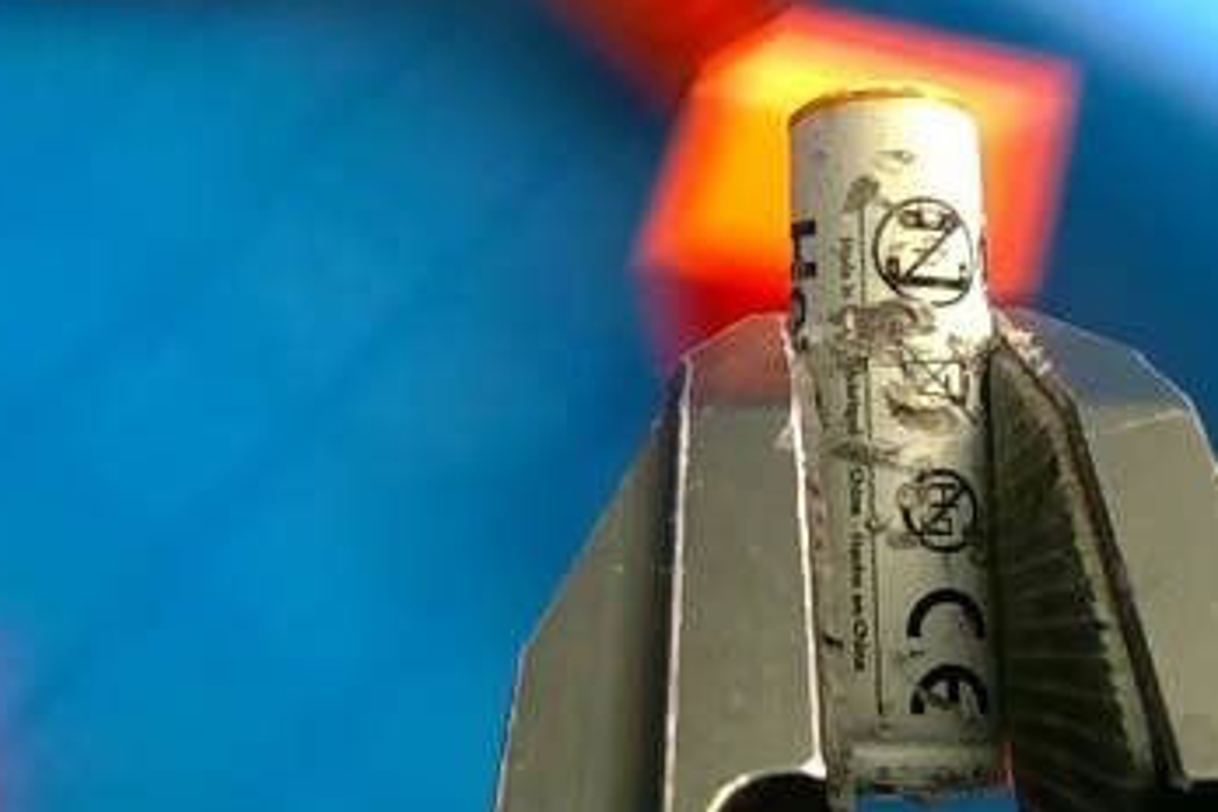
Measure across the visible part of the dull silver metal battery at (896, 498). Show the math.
Real size ~ 4.9 cm
Edge pixels: (887, 92), (903, 788)
Apparent size = sqrt((903 - 887)**2 + (788 - 92)**2) = 696 px
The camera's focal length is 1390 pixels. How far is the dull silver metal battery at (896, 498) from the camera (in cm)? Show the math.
Distance from the camera = focal length * real size / apparent size = 1390 * 4.9 / 696 = 9.8 cm
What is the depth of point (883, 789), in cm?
8.2
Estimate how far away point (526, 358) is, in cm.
15.9
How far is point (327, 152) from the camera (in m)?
0.170
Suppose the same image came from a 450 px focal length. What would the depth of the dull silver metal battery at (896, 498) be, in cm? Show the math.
Distance from the camera = focal length * real size / apparent size = 450 * 4.9 / 696 = 3.2 cm
